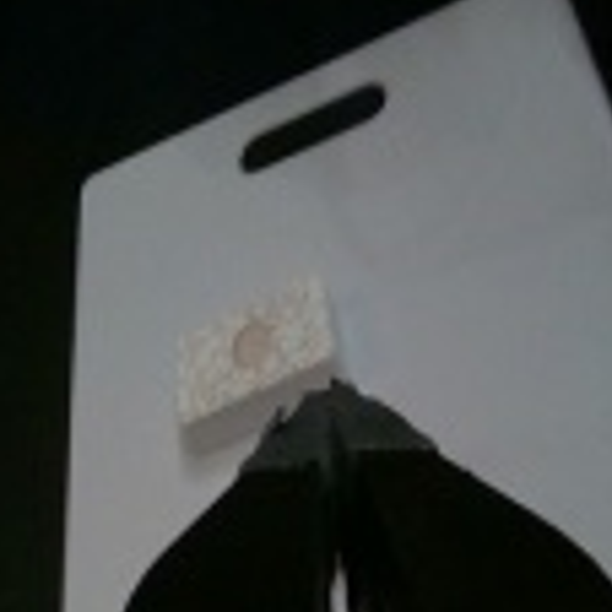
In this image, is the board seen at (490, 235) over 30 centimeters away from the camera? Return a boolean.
True

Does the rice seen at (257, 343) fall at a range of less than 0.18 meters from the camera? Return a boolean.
False

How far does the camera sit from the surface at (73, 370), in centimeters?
Around 44.6 centimeters

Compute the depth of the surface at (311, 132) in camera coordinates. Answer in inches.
Around 18.3 inches

